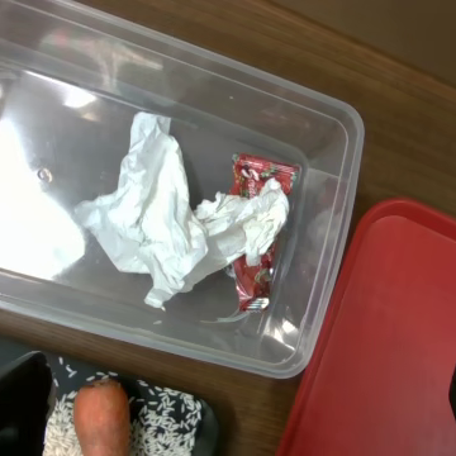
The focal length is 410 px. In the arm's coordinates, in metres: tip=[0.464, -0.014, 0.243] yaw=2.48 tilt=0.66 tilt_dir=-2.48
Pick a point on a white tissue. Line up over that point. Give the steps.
White tissue: at (162, 241)
Going straight down, the gripper lands at: (196, 323)
Offset right in the picture ≈ -0.030 m
Offset up in the picture ≈ 0.061 m
Picture right, in the arm's axes = (cos(yaw), sin(yaw)) = (cos(2.48), sin(2.48)) = (-0.789, 0.614)
Picture up, in the arm's axes = (-sin(yaw), cos(yaw)) = (-0.614, -0.789)
Move = offset right * picture right + offset up * picture up = -0.030 * (-0.789, 0.614) + 0.061 * (-0.614, -0.789) = (-0.014, -0.067) m
New position = tip + move = (0.464, -0.014) + (-0.014, -0.067) = (0.450, -0.081) m
Length of the move = sqrt((-0.014)^2 + (-0.067)^2) = 0.068 m
Lined up already (within 0.02 m)? 0.068 >= 0.02, so no
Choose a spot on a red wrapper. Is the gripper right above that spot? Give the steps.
Red wrapper: at (256, 170)
Going straight down, the gripper lands at: (196, 323)
Offset right in the picture ≈ 0.044 m
Offset up in the picture ≈ 0.126 m
Picture right, in the arm's axes = (cos(yaw), sin(yaw)) = (cos(2.48), sin(2.48)) = (-0.789, 0.614)
Picture up, in the arm's axes = (-sin(yaw), cos(yaw)) = (-0.614, -0.789)
Move = offset right * picture right + offset up * picture up = 0.044 * (-0.789, 0.614) + 0.126 * (-0.614, -0.789) = (-0.112, -0.072) m
New position = tip + move = (0.464, -0.014) + (-0.112, -0.072) = (0.352, -0.086) m
Length of the move = sqrt((-0.112)^2 + (-0.072)^2) = 0.133 m
Lined up (within 0.02 m)? 0.133 >= 0.02, so no
